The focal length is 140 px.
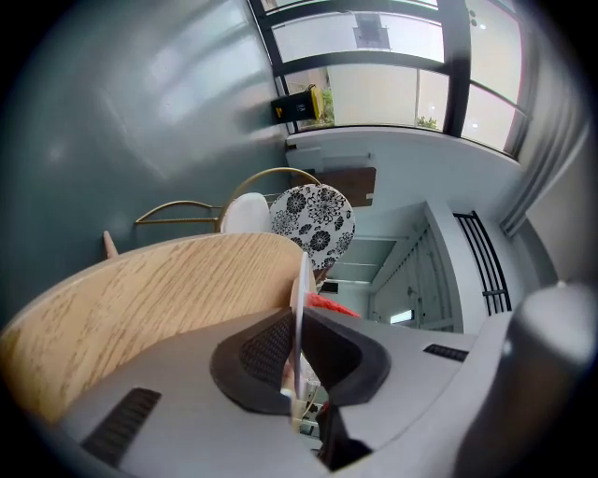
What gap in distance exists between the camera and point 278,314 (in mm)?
96

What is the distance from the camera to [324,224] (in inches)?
23.49

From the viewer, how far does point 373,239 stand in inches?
117.83

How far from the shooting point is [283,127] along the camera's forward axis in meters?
1.673

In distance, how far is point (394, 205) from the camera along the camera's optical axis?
7.121 feet

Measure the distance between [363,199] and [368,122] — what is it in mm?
1149

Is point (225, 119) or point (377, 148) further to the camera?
point (377, 148)

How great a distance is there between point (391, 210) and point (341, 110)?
1.844 metres

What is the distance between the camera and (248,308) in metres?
0.078

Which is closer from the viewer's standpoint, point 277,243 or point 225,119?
point 277,243

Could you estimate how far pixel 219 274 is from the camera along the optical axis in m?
0.059

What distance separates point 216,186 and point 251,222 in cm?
56.9

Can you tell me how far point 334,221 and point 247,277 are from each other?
0.551 m

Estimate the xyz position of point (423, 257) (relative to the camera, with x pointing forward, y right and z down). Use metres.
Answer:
(2.217, 2.496, 0.368)

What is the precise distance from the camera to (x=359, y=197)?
6.626 feet

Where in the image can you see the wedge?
(333, 306)

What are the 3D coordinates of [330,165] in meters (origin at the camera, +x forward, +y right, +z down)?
(1.937, 0.499, -1.088)

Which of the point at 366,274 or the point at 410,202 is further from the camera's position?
the point at 366,274
